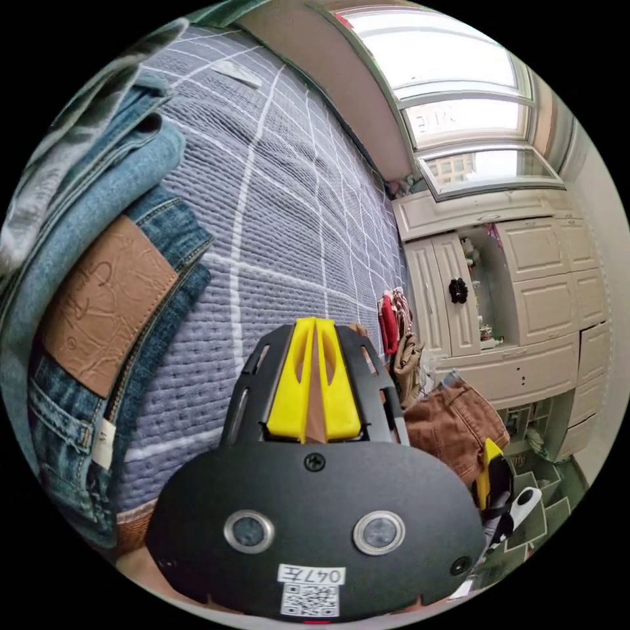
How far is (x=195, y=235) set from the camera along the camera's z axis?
0.633 feet

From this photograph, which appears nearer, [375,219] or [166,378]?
[166,378]

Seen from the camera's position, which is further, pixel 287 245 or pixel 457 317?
pixel 457 317

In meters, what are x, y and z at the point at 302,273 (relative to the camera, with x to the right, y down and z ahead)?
(-0.038, -0.127, 0.486)

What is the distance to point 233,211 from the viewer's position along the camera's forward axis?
0.310 metres

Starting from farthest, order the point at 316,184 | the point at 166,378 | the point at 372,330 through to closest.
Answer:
1. the point at 372,330
2. the point at 316,184
3. the point at 166,378

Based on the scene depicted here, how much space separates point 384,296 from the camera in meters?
1.228

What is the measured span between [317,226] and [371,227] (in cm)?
96.2

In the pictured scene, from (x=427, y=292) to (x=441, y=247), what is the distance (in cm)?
68.6

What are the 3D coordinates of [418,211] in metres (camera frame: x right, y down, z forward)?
(1.480, -1.589, 2.191)

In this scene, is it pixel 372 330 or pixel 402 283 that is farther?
pixel 402 283

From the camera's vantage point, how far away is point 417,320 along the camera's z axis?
2.326 metres

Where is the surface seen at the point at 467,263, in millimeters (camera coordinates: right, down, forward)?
(2071, -784, 1973)

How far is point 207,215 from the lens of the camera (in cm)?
25.9

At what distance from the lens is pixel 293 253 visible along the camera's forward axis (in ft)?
1.523

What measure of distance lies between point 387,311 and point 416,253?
5.792 feet

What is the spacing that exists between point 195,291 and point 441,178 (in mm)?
3257

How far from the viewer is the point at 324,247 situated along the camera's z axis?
602 mm

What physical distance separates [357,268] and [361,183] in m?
1.043

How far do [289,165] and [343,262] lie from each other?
1.383ft

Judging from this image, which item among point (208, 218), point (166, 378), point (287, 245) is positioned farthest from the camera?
point (287, 245)

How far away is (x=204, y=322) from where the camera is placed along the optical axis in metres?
0.243

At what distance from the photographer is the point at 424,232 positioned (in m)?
2.150
